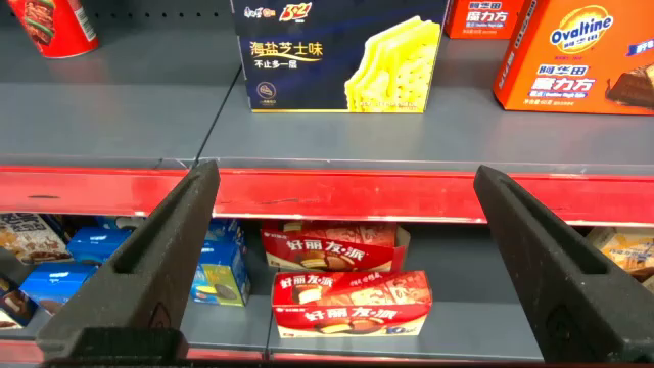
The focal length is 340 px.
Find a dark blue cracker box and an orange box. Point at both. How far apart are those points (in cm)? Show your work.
Dark blue cracker box: pixel (343, 51), depth: about 28.2 cm
Orange box: pixel (582, 51), depth: about 27.6 cm
Difference in the image plane: about 19.8 cm
Depth difference = 28.2 - 27.6 = 0.6 cm
Distance = sqrt(difference in the image plane^2 + depth difference^2) = sqrt(19.8^2 + 0.6^2) = 19.8 cm
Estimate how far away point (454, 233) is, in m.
0.702
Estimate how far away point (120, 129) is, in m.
0.313
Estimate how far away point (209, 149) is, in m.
0.287
